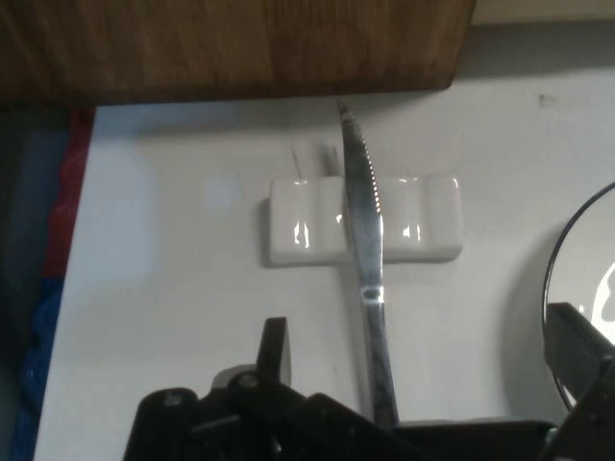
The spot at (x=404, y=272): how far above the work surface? 0.000 metres
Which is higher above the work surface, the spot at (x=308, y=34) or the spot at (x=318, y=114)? The spot at (x=308, y=34)
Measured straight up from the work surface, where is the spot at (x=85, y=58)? 0.043 metres
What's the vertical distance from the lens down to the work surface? 0.296 metres
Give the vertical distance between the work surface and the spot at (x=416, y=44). 0.039 metres
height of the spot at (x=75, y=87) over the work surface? 0.019 metres
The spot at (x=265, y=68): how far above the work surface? 0.027 metres
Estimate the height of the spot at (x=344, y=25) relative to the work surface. 0.058 metres
